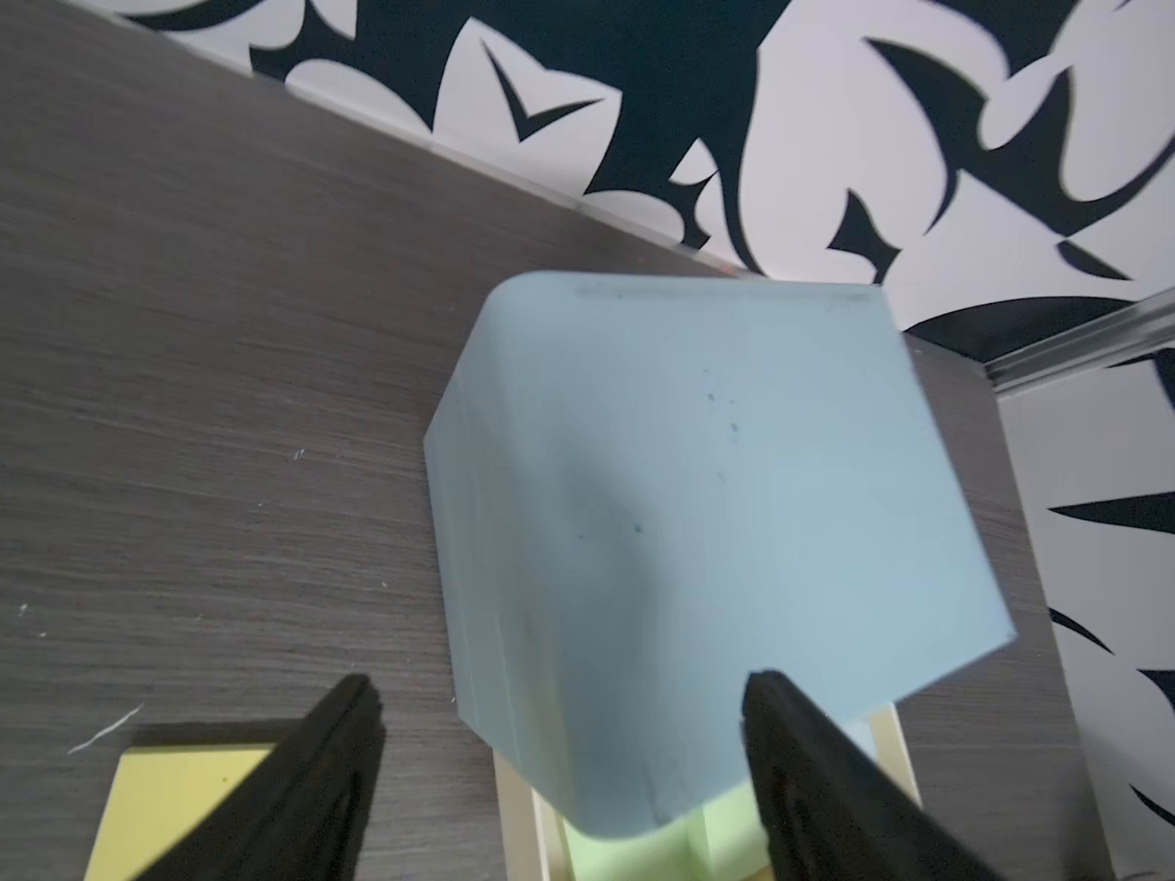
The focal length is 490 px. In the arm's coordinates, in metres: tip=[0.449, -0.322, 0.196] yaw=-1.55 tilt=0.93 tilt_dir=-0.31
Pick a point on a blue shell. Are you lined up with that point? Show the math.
Blue shell: at (675, 495)
Going straight down, the gripper lands at: (409, 665)
Offset right in the image ~ 0.040 m
Offset up in the image ~ 0.044 m
Image right, in the arm's axes = (cos(yaw), sin(yaw)) = (cos(-1.55), sin(-1.55)) = (0.021, -1.000)
Image up, in the arm's axes = (-sin(yaw), cos(yaw)) = (1.000, 0.021)
Move = offset right * image right + offset up * image up = 0.040 * (0.021, -1.000) + 0.044 * (1.000, 0.021) = (0.045, -0.039) m
Goal = tip + move = (0.449, -0.322) + (0.045, -0.039) = (0.494, -0.361) m
Distance to move = sqrt(0.045**2 + (-0.039)**2) = 0.060 m
Lined up (within 0.02 m)? 0.060 >= 0.02, so no
